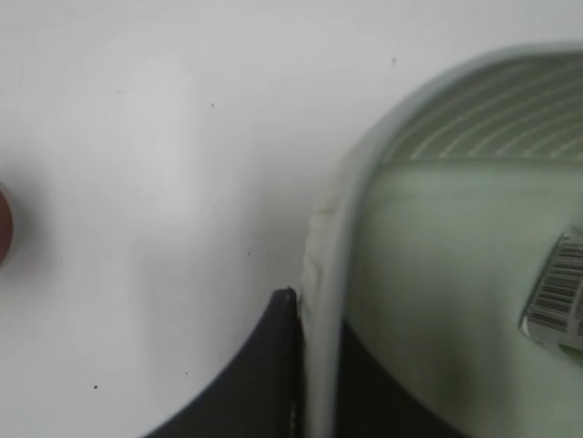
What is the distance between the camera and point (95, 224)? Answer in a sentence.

From the lens, point (95, 224) is about 21.0 centimetres away.

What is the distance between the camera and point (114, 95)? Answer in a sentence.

From the lens, point (114, 95) is about 20.7 centimetres away.

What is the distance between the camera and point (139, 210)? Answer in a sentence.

From the lens, point (139, 210) is about 21.1 centimetres away.

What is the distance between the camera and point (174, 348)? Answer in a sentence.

From the lens, point (174, 348) is about 21.6 centimetres away.

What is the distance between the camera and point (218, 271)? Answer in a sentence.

From the lens, point (218, 271) is about 21.6 centimetres away.

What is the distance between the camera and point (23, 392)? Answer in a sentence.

From the lens, point (23, 392) is about 21.1 centimetres away.

